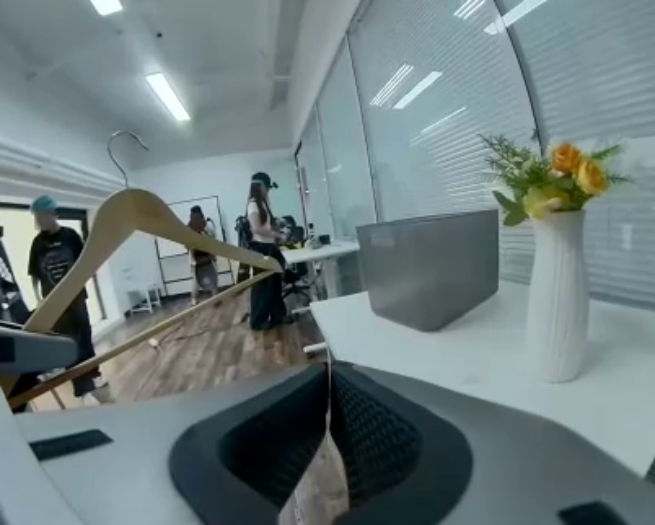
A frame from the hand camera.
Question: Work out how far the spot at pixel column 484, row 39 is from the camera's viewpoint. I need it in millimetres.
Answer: ~526 millimetres

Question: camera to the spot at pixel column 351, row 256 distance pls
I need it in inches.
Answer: ~89.6 inches

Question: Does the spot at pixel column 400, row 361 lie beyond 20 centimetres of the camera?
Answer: Yes

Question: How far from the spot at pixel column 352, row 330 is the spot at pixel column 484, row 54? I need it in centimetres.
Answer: ~95.3 centimetres

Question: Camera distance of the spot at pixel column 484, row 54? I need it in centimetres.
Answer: ~55.2 centimetres

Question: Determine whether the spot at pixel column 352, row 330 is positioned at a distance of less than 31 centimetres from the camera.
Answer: No

